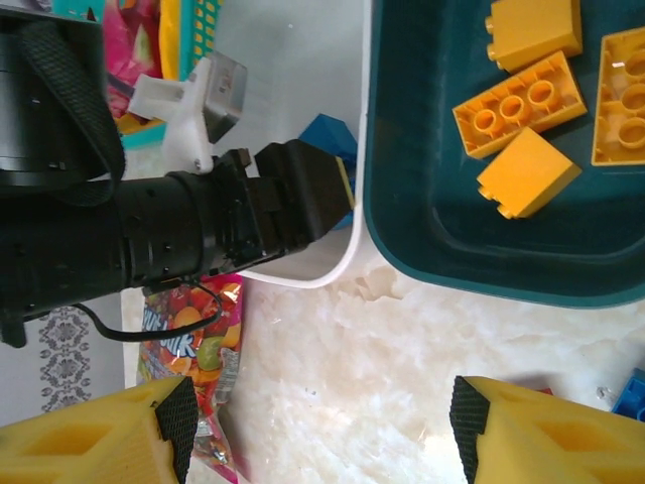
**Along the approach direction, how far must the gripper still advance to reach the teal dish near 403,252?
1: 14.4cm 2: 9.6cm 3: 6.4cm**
1

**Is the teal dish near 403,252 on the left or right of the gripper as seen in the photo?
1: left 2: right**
2

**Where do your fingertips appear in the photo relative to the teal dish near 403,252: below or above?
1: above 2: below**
2

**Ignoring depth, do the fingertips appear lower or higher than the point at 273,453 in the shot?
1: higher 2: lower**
1

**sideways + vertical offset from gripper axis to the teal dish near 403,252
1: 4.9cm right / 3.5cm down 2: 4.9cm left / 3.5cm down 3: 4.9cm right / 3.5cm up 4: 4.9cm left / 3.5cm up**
1

